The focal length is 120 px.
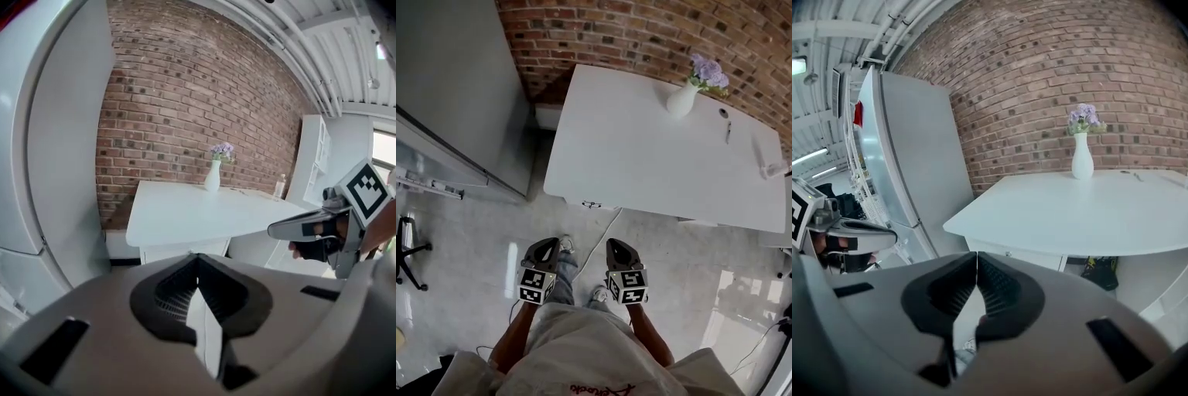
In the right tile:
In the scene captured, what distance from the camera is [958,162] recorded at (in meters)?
0.785

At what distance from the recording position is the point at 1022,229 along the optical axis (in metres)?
0.270

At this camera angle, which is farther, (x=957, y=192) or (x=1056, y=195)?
(x=957, y=192)

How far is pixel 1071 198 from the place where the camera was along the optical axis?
1.140 ft

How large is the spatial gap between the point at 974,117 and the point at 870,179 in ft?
2.892

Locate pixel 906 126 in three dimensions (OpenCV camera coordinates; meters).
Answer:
(-0.393, -0.348, 0.431)

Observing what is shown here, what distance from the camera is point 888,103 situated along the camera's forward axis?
1.081 ft

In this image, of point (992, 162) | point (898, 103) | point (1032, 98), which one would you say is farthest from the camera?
point (992, 162)

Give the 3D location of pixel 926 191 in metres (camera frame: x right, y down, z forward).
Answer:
(-0.326, -0.034, 0.558)

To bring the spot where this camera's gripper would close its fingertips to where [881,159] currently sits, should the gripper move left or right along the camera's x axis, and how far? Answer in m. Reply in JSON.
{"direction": "left", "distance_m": 0.454}

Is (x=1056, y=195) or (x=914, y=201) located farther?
(x=914, y=201)

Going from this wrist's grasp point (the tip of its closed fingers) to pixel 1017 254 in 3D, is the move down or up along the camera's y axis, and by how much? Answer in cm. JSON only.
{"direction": "down", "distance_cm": 11.4}

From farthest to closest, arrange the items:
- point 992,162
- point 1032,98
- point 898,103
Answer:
1. point 992,162
2. point 1032,98
3. point 898,103

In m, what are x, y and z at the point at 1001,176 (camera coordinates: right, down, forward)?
(0.081, -0.152, 0.835)

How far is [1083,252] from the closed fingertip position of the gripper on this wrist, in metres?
0.196

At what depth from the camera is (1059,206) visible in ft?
1.063

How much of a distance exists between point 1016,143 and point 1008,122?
0.142 metres

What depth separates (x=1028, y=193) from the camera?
18.06 inches

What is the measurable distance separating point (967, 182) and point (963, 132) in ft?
1.268

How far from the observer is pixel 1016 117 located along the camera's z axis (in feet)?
2.045

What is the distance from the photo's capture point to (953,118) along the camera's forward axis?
0.724 meters

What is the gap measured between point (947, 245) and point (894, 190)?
44.4 centimetres

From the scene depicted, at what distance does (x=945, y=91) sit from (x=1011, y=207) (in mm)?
919

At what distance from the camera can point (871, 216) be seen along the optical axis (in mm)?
870

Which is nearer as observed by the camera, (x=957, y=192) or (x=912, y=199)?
(x=912, y=199)

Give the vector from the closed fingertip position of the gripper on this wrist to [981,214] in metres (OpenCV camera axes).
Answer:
(-0.011, 0.002, 0.270)

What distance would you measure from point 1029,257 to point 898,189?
0.556 meters
